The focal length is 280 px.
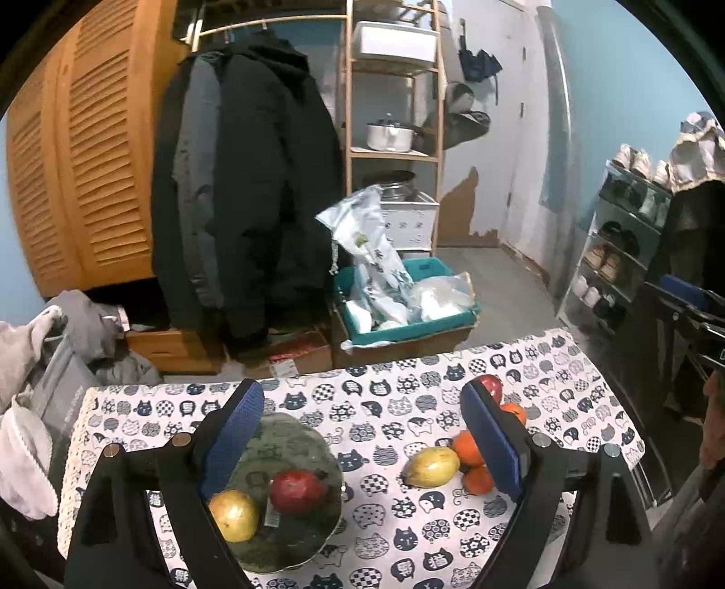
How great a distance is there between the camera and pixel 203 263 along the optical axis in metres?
0.555

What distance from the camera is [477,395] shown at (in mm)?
94

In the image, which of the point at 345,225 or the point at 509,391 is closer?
the point at 509,391

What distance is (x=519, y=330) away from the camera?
3.860ft

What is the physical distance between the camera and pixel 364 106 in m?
0.861

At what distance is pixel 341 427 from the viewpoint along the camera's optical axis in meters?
0.396

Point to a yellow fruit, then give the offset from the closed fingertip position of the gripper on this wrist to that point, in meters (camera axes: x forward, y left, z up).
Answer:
(234, 515), offset (0.110, 0.154, -0.221)

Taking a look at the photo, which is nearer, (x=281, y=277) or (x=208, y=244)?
(x=208, y=244)

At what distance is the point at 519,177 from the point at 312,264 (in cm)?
171.5

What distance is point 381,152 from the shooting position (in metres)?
0.736

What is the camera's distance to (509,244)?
184.4cm

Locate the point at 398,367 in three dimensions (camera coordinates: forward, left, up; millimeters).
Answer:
(501, -70, -113)

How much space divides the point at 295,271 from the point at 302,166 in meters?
0.265

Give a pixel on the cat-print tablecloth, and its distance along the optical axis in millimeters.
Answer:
(385, 403), 450 millimeters

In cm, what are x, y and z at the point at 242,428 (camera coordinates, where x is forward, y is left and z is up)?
(8.7, 4.3, -4.4)

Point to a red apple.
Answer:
[493, 386]

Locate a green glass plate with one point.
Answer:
(290, 435)

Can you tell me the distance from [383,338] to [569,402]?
450 millimetres

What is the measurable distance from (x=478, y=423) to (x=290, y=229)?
2.071 feet

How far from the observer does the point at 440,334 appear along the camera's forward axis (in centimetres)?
69.2

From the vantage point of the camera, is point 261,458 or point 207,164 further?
point 207,164

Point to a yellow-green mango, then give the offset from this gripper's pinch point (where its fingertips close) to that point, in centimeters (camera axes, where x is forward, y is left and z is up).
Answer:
(431, 467), offset (18.0, -9.2, -17.5)
